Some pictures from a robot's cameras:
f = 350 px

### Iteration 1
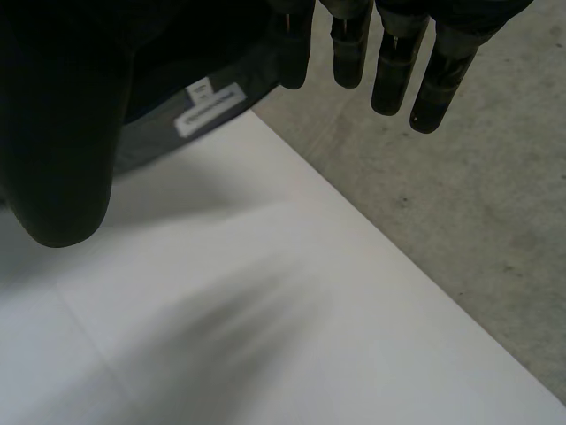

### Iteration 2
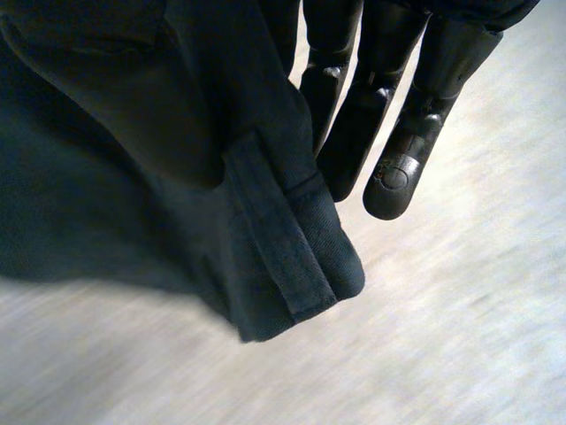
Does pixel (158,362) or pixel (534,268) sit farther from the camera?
pixel (534,268)
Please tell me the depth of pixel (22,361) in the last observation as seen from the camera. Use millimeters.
509 mm
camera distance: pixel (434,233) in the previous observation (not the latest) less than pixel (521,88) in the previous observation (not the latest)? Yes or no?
no
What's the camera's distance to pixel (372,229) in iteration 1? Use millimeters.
656 mm
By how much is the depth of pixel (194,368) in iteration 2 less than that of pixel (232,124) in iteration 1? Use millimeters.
145 mm
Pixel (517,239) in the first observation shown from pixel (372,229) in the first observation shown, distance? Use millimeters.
230 mm
